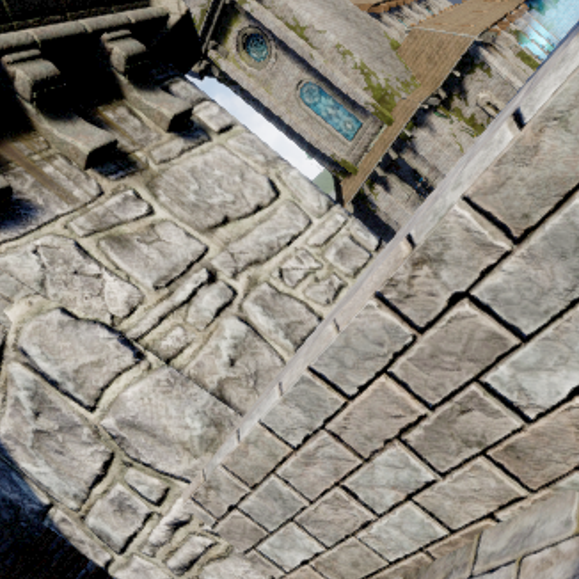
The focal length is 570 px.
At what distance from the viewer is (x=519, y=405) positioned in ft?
5.98

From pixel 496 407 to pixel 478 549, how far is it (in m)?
0.69

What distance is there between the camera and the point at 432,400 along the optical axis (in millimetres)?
1987

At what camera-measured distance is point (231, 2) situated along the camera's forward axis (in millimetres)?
29484

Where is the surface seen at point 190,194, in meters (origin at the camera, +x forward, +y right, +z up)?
(4.89, -0.80, 0.77)

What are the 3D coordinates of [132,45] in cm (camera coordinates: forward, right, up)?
(521, -133, 209)

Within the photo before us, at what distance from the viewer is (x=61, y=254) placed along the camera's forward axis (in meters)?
3.93

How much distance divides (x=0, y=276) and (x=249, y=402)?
1.69 m

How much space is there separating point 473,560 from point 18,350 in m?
2.77

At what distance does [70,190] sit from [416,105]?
1011 inches

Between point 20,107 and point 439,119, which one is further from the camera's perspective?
point 439,119

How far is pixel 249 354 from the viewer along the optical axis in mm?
4098

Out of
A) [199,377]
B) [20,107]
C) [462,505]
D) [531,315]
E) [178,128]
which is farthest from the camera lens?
[178,128]

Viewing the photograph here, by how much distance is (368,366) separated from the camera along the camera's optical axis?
205 centimetres

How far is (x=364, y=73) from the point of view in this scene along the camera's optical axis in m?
28.5

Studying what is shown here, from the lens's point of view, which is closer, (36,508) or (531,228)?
(531,228)

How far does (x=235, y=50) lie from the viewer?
30882mm

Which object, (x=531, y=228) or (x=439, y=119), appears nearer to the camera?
(x=531, y=228)

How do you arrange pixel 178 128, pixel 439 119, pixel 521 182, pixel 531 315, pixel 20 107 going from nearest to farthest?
pixel 521 182, pixel 531 315, pixel 20 107, pixel 178 128, pixel 439 119

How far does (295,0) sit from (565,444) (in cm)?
3074

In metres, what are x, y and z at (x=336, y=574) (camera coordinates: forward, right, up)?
(2.86, 0.25, -1.49)

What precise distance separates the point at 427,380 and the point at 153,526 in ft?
9.05

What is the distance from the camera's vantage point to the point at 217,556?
147 inches
